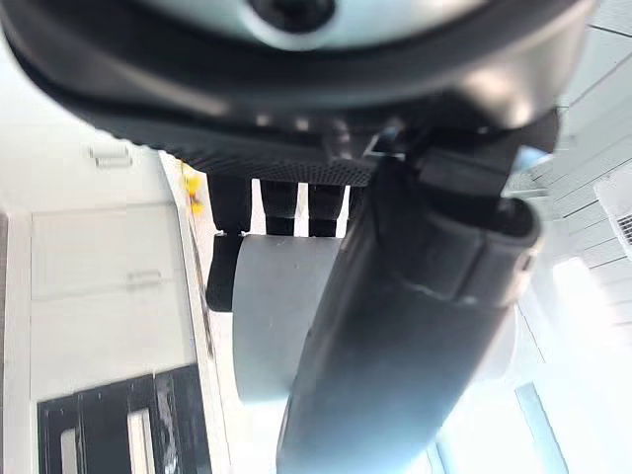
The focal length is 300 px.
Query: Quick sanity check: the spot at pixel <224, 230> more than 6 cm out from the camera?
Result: yes
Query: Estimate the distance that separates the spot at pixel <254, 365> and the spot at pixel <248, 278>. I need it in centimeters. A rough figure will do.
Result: approx. 3 cm
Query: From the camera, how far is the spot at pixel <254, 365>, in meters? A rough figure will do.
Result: approx. 0.09 m
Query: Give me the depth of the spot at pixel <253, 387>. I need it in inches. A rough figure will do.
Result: approx. 4 in
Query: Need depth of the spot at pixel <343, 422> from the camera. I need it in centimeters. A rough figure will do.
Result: approx. 7 cm
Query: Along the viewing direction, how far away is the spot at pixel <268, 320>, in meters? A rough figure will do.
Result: approx. 0.10 m
